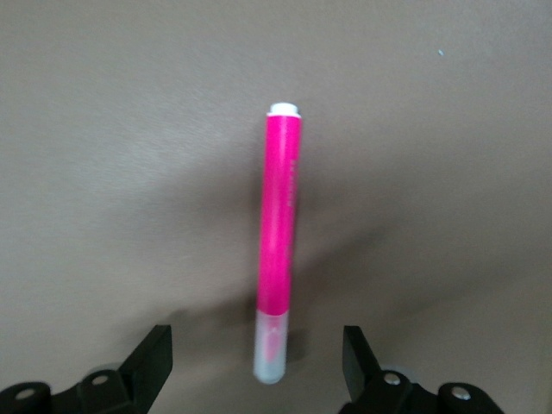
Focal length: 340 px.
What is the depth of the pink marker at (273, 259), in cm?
16.4
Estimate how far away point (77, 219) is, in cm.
15.3
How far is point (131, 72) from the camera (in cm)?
14.6
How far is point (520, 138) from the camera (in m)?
0.166
